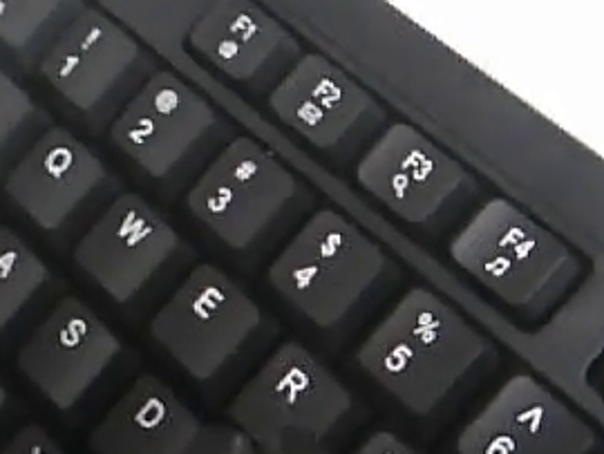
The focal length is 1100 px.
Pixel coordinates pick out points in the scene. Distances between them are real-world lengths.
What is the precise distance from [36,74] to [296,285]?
0.063 metres

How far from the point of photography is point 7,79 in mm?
193

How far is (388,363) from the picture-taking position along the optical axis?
0.162 meters

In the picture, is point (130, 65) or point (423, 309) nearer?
point (423, 309)

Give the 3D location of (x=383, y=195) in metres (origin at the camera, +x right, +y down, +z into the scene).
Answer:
(0.012, -0.005, 0.168)

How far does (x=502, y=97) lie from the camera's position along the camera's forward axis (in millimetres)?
171

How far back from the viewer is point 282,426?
0.538 feet

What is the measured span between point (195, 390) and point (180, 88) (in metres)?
0.050

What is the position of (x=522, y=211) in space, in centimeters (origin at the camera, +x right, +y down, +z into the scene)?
(3.2, -0.2, 16.5)

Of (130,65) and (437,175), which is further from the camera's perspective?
(130,65)

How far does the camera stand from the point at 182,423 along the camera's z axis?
0.554 ft

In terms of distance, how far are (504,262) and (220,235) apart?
0.145 ft

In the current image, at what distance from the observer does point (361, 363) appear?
0.163m

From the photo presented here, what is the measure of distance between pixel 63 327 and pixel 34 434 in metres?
0.018

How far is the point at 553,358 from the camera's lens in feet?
0.522

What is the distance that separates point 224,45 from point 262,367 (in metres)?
0.054

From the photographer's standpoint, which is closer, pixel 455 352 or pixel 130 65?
pixel 455 352

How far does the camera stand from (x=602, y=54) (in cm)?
18.9

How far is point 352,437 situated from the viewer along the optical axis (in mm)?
162

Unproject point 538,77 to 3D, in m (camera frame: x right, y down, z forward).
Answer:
(0.040, -0.025, 0.190)

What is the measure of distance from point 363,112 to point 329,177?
0.038ft
